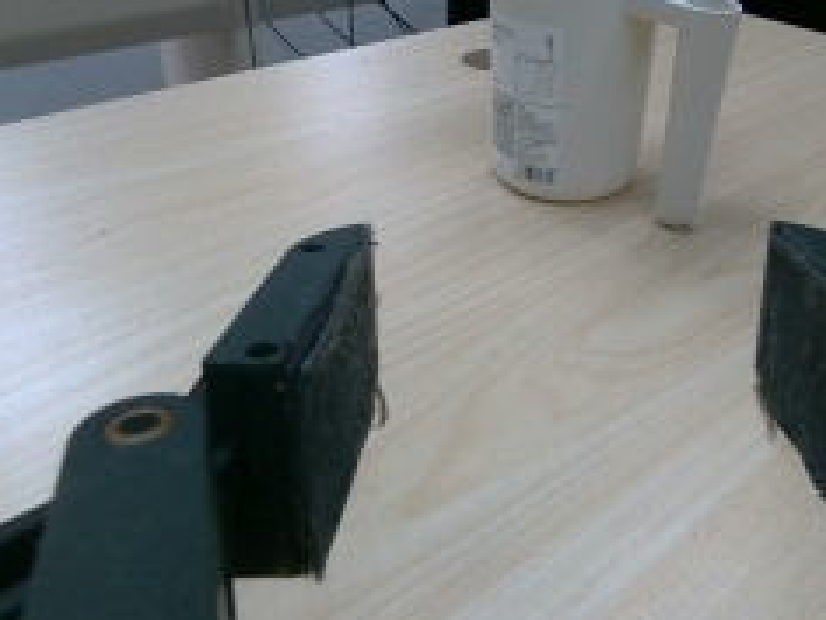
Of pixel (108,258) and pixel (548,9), pixel (108,258) is lower.
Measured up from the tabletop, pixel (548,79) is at six centimetres.
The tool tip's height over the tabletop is eleven centimetres.
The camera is seventeen centimetres above the tabletop.
